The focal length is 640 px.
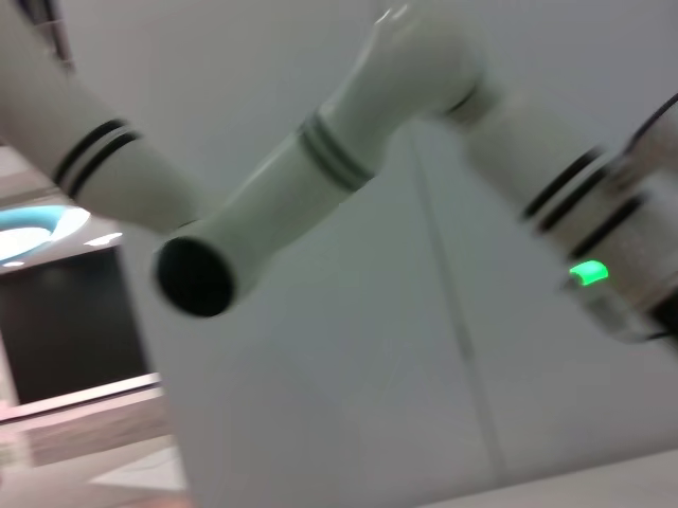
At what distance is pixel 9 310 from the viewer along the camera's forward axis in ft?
13.717

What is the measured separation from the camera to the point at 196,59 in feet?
2.860

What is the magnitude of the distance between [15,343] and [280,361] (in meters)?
3.962

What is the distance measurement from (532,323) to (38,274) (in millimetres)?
3999

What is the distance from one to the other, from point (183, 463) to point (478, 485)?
0.373m

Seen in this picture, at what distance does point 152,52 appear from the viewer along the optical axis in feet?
2.875

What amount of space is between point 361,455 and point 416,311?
0.193 metres

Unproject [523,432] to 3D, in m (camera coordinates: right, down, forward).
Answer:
(0.218, 0.217, 0.793)

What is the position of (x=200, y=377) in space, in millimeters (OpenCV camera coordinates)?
(-188, 158, 834)

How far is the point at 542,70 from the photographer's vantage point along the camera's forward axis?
837mm

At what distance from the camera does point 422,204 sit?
83.5cm

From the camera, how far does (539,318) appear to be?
2.665 feet

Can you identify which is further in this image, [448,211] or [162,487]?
[162,487]

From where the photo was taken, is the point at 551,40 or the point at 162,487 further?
the point at 162,487

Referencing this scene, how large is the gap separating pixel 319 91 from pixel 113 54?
28.6cm

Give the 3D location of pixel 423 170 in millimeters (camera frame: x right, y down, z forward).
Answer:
(101, -111, 842)

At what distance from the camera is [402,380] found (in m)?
0.814

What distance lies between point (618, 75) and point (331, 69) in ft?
1.205

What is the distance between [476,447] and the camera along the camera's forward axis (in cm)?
79.5

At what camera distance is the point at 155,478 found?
4.526 ft

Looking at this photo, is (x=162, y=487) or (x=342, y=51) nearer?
(x=342, y=51)
